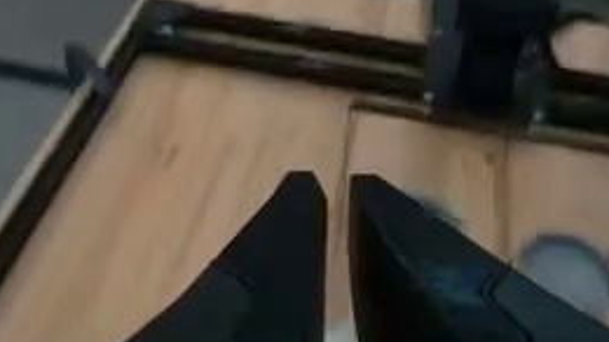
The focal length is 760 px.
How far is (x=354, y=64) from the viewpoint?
80.2 cm

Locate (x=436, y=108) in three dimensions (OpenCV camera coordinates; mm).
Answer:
(132, -64, 767)

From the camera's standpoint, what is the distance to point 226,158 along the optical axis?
71.9 cm

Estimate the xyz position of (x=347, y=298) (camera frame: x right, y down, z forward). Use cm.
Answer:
(3.3, 9.7, 60.5)

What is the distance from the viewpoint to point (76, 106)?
2.409ft

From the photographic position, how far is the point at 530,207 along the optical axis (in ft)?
2.274

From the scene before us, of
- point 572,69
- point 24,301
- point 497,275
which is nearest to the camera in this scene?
point 497,275

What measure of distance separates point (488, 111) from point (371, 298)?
0.694 m

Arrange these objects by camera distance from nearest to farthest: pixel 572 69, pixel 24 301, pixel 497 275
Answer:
pixel 497 275
pixel 24 301
pixel 572 69

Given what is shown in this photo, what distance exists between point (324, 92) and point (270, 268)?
0.718m

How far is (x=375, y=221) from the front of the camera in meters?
0.089

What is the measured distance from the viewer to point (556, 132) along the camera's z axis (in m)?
0.756

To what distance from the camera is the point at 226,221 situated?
667mm

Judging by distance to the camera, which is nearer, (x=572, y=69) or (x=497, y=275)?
(x=497, y=275)

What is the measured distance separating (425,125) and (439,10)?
16.2 cm

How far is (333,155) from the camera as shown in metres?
0.725

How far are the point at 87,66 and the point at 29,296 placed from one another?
0.826 ft

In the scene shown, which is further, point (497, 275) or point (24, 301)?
point (24, 301)

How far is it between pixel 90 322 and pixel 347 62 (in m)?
0.378

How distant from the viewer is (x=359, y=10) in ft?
2.891

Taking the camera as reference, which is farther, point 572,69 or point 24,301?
point 572,69

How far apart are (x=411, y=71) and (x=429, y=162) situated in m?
0.123

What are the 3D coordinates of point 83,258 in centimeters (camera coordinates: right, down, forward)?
(-18.3, 7.1, 63.3)
